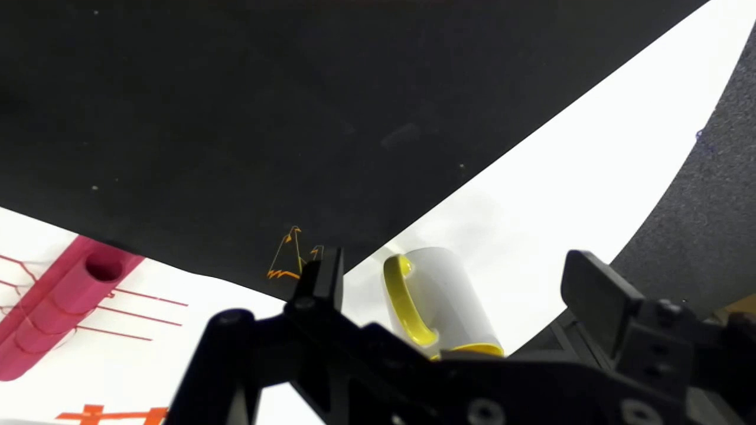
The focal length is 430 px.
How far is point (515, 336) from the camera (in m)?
0.543
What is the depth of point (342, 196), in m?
0.305
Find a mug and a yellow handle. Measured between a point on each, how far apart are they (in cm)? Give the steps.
Mug: pixel (439, 319), depth ~ 31.6 cm
Yellow handle: pixel (397, 266), depth ~ 32.3 cm
Offset across the image ~ 4.9 cm
Depth offset = 32.3 - 31.6 = 0.7 cm
Total distance = sqrt(offset across the image**2 + depth offset**2) = sqrt(4.9**2 + 0.7**2) = 4.9 cm
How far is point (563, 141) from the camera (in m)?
0.316
